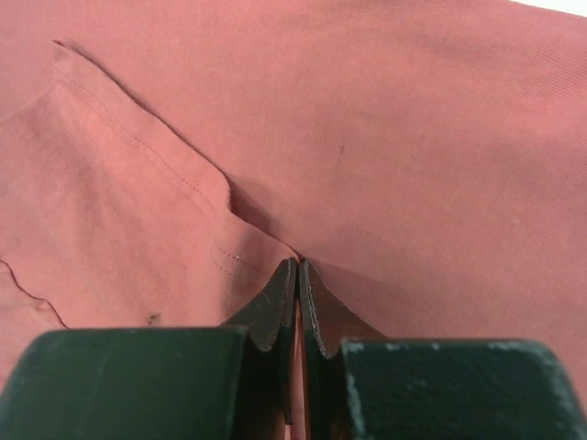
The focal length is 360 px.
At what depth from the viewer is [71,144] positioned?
179 mm

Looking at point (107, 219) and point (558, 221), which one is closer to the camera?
point (558, 221)

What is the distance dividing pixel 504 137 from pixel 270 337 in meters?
0.100

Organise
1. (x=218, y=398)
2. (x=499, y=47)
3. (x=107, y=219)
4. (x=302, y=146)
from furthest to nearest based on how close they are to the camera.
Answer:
(x=107, y=219) > (x=302, y=146) > (x=499, y=47) > (x=218, y=398)

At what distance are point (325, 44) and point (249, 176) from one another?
59 mm

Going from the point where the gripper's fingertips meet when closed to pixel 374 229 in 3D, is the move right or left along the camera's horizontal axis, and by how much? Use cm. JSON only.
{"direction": "right", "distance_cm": 3.0}

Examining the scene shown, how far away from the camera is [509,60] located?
0.370 ft

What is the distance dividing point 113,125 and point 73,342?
0.164 m

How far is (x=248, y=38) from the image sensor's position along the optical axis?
141 millimetres

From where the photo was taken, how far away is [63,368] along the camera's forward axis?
1.25 inches

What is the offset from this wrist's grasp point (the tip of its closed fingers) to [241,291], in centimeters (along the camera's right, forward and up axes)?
(-2.3, 0.2, -0.9)

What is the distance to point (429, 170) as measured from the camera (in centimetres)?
12.7

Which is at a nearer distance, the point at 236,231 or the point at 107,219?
the point at 236,231

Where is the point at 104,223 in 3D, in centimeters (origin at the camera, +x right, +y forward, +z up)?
(-9.4, 17.2, 0.1)

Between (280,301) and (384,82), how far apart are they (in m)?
0.085

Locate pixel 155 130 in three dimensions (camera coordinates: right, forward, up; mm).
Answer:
(-66, 163, 43)

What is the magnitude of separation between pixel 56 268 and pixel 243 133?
0.143 m

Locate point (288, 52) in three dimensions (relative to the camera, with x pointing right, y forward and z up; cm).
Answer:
(-0.5, 13.7, 6.6)

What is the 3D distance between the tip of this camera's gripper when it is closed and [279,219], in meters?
0.022

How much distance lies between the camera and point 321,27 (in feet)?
0.429

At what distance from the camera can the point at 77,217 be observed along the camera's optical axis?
0.562 ft

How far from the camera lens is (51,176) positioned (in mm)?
177

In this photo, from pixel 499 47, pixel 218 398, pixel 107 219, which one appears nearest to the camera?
pixel 218 398

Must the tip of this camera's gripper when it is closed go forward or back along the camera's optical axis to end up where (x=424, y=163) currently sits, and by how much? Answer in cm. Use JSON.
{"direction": "back", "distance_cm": 2.2}

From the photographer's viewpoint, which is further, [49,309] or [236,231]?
[49,309]

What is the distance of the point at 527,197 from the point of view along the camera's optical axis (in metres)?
0.118

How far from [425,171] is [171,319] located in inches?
4.88
